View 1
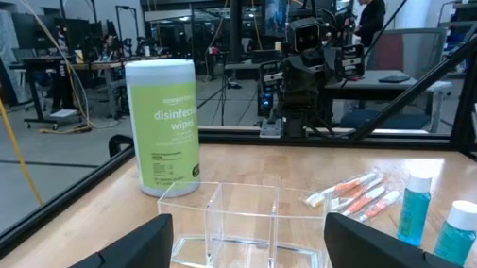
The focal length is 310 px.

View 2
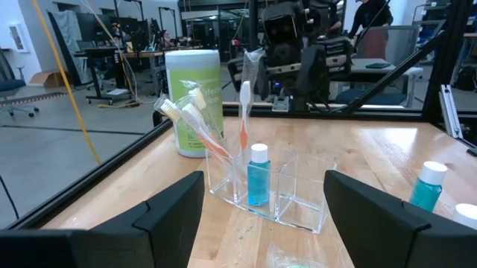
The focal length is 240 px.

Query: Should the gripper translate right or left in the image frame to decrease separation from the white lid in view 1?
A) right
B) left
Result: A
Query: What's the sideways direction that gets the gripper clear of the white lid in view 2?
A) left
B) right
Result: A
